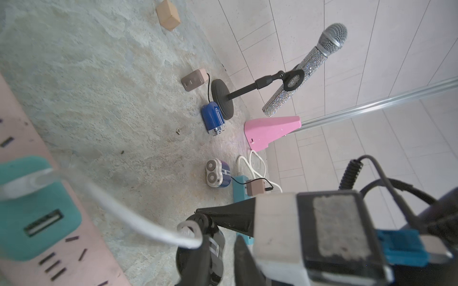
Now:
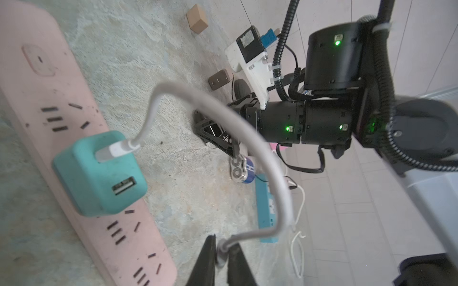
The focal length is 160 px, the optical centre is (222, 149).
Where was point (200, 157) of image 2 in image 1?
[171, 164]
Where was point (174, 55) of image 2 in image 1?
[139, 54]
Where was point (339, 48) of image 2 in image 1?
moved
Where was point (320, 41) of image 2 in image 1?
moved
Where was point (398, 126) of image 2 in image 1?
moved
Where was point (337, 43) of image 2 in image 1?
moved
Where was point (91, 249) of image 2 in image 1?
out of view
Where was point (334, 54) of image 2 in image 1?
moved
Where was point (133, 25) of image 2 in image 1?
[87, 19]
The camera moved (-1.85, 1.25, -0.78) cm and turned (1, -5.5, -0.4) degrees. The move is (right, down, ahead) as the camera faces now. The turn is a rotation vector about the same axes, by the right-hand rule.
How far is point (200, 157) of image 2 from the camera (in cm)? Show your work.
In image 1: (171, 164)
Lens distortion: small
Without the rotation = (171, 164) rotated by (-1, 5.5, 0.4) degrees = (187, 166)
Shift in x = 187 - 200 = -13 px
Pixels from centre = 187 - 222 = -35 px
Depth = (focal length · move right - pixels from centre · move ahead) / shift = (160 · (-1.85) - (-35) · (-0.78)) / (-13) = (-296 - 27.3) / (-13) = -323.3 / (-13) = 24.9 cm
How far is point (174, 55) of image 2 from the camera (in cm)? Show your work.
In image 1: (139, 54)
Lens distortion: small, but non-square pixels can throw off triangulation
Depth ≈ 24.0 cm
